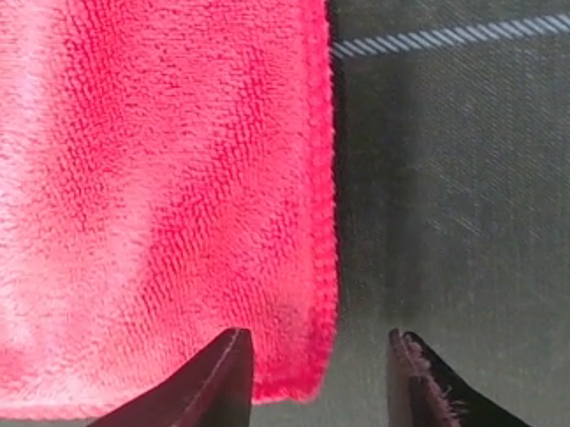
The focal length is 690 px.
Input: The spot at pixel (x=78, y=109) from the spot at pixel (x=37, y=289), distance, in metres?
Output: 0.045m
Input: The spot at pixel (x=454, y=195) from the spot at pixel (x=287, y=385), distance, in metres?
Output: 0.058m
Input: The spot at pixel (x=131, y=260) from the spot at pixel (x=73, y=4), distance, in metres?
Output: 0.053m
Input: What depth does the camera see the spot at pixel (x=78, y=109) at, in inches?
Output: 5.6in
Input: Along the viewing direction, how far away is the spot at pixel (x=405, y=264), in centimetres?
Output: 14.7cm
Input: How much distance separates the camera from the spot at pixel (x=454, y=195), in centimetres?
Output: 13.9cm
